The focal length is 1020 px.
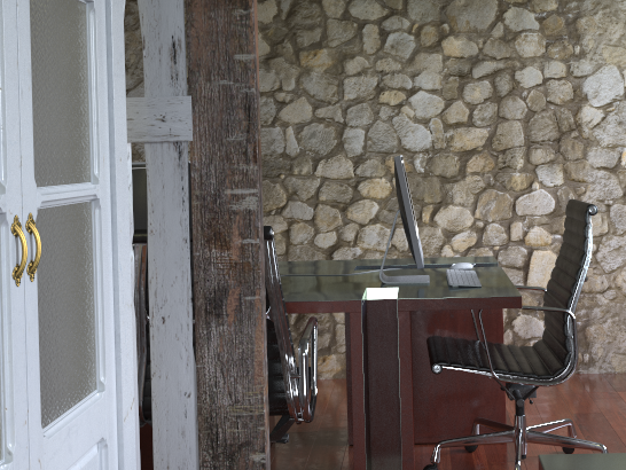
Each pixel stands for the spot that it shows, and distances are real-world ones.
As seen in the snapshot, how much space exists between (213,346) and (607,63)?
3.41 metres

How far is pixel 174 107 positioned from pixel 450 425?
7.18ft

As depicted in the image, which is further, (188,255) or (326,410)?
(326,410)

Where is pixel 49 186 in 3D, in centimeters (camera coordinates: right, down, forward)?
(-51, -10, 200)

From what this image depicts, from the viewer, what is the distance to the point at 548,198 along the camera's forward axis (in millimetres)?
5435

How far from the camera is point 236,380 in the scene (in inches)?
108

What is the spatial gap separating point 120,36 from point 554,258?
11.8ft

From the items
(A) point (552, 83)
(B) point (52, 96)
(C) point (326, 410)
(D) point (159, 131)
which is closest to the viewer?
(B) point (52, 96)

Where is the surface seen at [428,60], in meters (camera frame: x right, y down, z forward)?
(0.62, -0.95, 5.43)

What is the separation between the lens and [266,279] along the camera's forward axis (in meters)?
3.06

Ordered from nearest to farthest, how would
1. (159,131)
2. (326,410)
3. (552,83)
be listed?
(159,131)
(326,410)
(552,83)

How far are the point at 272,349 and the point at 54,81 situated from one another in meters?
1.37

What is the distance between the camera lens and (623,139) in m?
5.37

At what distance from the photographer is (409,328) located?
3.46 metres

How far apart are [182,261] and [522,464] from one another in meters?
1.90

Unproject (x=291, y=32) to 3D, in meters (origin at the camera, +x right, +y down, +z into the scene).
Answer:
(-0.12, -1.11, 5.51)

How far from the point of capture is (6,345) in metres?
1.78

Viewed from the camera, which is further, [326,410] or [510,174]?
[510,174]

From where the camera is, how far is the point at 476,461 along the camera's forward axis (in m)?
4.06

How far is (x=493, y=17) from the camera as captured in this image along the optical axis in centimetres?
539

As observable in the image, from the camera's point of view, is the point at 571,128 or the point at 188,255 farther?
the point at 571,128

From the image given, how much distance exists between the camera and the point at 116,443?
7.78 ft

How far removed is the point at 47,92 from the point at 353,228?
12.0ft
